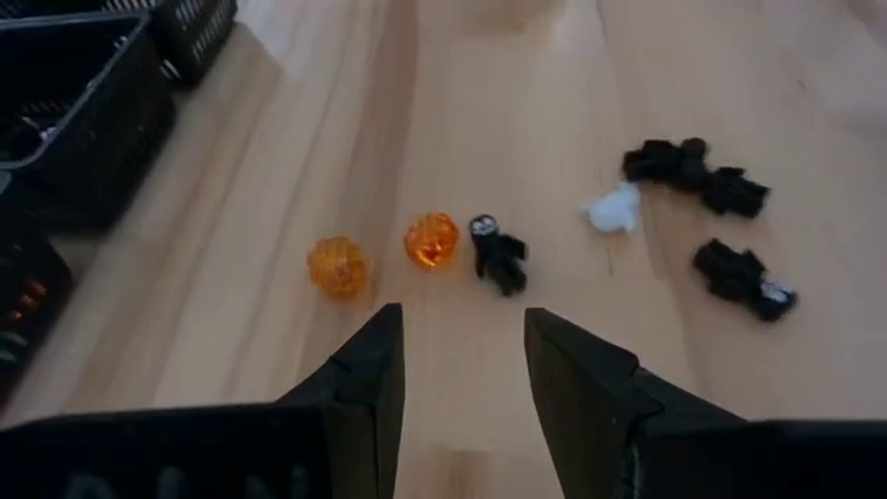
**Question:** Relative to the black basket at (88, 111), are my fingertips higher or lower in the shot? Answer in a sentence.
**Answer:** In the shot, the fingertips appear lower than the black basket at (88, 111).

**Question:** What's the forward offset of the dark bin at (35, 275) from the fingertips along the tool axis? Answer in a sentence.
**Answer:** Measured along the approach axis, the fingertips are short of the dark bin at (35, 275) by 6.5 cm.

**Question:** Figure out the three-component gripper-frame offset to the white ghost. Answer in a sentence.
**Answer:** Relative to the gripper's fingertips, the white ghost is positioned 5.4 cm to the right, 1.2 cm up and 7.2 cm forward.

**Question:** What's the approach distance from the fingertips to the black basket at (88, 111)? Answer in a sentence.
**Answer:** The remaining forward travel before the fingers are even with the black basket at (88, 111) is 10.4 cm.

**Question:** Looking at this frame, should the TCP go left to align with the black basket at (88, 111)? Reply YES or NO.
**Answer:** YES

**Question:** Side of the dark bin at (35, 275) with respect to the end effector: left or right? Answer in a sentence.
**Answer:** Compared with the jaws, the dark bin at (35, 275) is off to the left.

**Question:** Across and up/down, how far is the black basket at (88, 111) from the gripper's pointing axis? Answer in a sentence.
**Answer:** It's 16.5 cm to the left and 4.8 cm up in the gripper's frame.

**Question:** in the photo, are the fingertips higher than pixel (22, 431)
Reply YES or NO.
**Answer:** YES.

